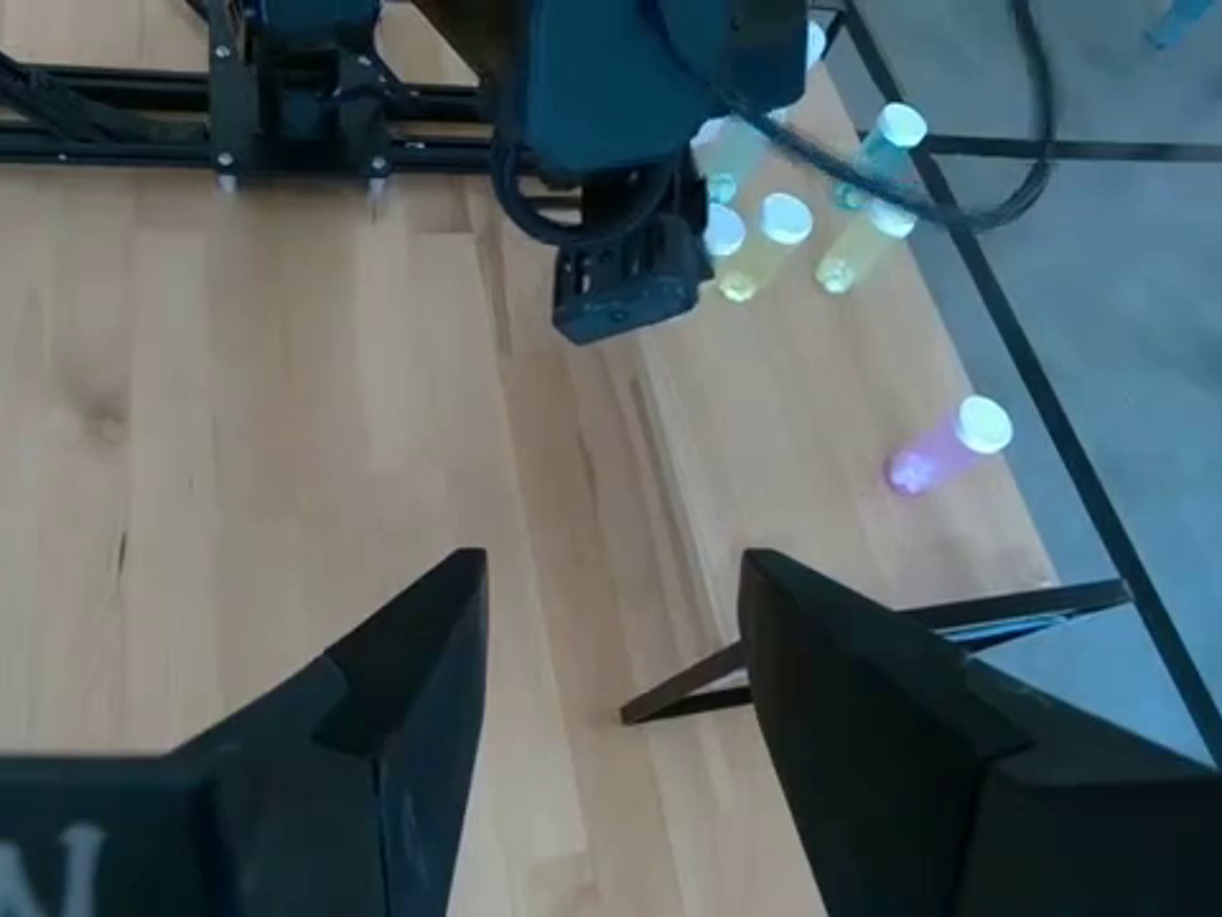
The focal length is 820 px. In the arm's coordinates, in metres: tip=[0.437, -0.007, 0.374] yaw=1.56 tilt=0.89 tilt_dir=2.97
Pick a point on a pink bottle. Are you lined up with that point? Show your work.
Pink bottle: pixel (971, 436)
Spot straight below the gripper: (398, 834)
Offset right in the image ~ 0.233 m
Offset up in the image ~ 0.155 m
Image right, in the arm's axes = (cos(yaw), sin(yaw)) = (cos(1.56), sin(1.56)) = (0.011, 1.000)
Image up, in the arm's axes = (-sin(yaw), cos(yaw)) = (-1.000, 0.011)
Move = offset right * image right + offset up * image up = 0.233 * (0.011, 1.000) + 0.155 * (-1.000, 0.011) = (-0.152, 0.235) m
New position = tip + move = (0.437, -0.007) + (-0.152, 0.235) = (0.285, 0.228) m
Length of the move = sqrt((-0.152)**2 + 0.235**2) = 0.280 m
Lined up (within 0.02 m)? 0.280 >= 0.02, so no
